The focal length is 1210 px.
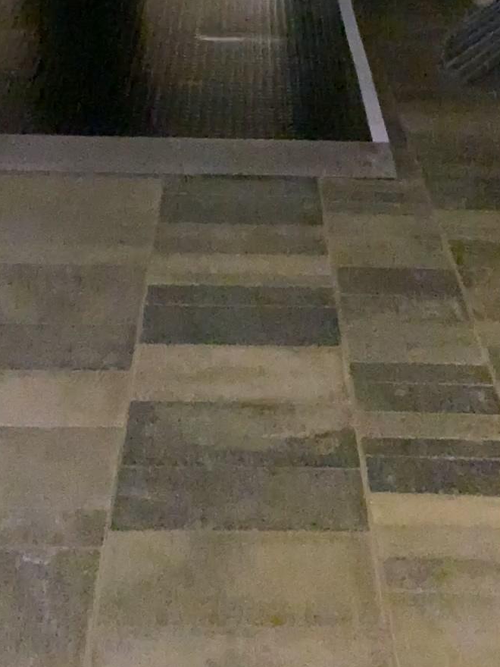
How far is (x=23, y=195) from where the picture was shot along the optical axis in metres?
3.33

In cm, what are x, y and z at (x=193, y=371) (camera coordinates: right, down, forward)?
(-12, 8, 255)

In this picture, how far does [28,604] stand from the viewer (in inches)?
76.0

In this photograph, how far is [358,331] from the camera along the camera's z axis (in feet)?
8.87

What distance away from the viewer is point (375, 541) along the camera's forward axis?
2078 mm

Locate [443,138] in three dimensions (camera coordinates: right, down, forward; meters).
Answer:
(0.62, -0.62, 3.83)

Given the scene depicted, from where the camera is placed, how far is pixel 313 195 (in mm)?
3375

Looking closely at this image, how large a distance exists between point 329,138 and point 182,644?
87.4 inches

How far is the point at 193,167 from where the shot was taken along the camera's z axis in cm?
353

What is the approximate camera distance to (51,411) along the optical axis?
2411 mm

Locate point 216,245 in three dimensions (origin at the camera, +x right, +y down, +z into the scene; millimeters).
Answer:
(-86, -222, 3071)

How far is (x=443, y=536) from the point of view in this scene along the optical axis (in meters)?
2.10

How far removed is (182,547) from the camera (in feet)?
6.76
